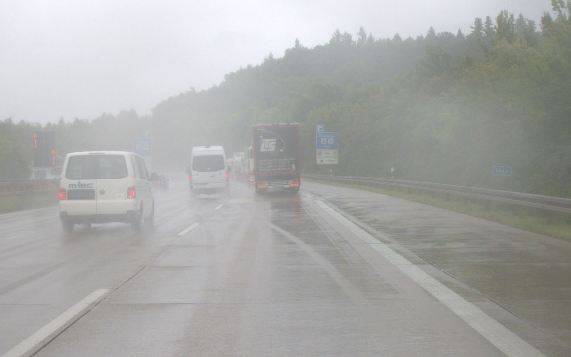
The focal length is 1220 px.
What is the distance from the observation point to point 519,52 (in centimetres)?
6346

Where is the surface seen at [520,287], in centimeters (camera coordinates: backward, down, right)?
(-3583, 319, 693)

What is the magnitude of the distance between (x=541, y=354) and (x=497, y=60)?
60.9 meters

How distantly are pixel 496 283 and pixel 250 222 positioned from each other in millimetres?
32282

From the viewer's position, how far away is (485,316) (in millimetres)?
12582

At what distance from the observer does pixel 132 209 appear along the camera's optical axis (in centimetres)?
2728

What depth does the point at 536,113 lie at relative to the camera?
47.8 meters

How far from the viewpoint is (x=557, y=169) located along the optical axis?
4414 centimetres

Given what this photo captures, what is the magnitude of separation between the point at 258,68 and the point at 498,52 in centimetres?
1390

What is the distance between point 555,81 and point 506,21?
21.5 metres

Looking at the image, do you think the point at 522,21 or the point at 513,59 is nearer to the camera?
the point at 513,59

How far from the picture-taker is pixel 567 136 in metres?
45.7

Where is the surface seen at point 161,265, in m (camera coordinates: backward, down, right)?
(-27.16, 1.92, -2.76)

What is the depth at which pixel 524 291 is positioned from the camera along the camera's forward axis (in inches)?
1402

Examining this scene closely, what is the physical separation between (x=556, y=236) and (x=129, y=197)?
937 centimetres

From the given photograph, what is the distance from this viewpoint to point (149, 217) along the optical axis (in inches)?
1104

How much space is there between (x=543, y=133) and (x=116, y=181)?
2494 centimetres

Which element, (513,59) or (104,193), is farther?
(513,59)

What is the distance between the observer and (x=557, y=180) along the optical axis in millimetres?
43931

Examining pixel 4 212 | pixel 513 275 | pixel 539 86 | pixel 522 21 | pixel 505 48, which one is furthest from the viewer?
pixel 522 21

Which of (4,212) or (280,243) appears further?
(280,243)

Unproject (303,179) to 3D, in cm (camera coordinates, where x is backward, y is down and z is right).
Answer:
(-6716, 8, 96)

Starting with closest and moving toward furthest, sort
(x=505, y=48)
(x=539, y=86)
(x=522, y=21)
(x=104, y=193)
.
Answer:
(x=104, y=193) < (x=539, y=86) < (x=505, y=48) < (x=522, y=21)
